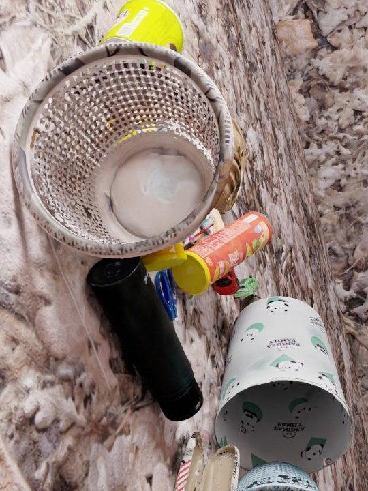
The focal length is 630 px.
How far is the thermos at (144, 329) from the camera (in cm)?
80.2
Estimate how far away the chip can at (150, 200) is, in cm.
85.0
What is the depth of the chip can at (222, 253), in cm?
105.5
